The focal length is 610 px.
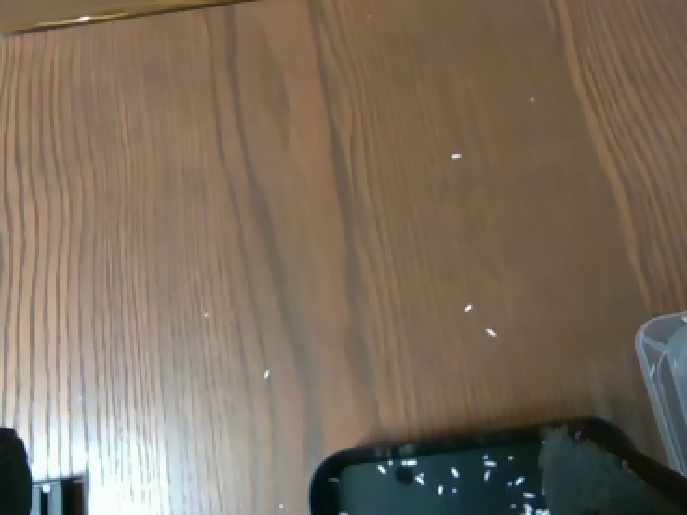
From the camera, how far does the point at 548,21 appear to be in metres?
0.491

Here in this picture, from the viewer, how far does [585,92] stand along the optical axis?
472 mm

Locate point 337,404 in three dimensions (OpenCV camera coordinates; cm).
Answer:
(-0.5, 9.4, 38.9)

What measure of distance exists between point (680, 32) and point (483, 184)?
0.696 feet

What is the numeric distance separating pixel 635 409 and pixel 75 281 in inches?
14.82

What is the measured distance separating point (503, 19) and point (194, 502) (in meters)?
0.422

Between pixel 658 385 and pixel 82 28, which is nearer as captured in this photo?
pixel 658 385

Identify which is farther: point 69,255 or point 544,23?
point 544,23

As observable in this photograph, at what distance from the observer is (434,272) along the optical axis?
16.54 inches

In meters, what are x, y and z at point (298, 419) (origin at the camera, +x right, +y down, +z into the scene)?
(-0.030, 0.103, 0.385)

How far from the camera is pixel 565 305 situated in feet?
1.374

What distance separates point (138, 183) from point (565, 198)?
0.305m

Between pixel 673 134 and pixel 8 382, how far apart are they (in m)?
0.500

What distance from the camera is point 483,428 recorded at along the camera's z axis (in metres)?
0.391

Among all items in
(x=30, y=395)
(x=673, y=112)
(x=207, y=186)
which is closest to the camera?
(x=30, y=395)

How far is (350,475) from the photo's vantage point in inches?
14.67

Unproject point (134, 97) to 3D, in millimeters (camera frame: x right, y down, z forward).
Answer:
(-161, -123, 448)

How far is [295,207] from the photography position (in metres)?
0.428

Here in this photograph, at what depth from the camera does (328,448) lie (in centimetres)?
38.0

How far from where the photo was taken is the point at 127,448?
372 millimetres

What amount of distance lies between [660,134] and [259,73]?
300 millimetres

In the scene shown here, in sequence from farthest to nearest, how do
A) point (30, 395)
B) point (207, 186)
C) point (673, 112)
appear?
1. point (673, 112)
2. point (207, 186)
3. point (30, 395)

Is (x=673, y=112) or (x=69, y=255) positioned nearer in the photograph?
(x=69, y=255)
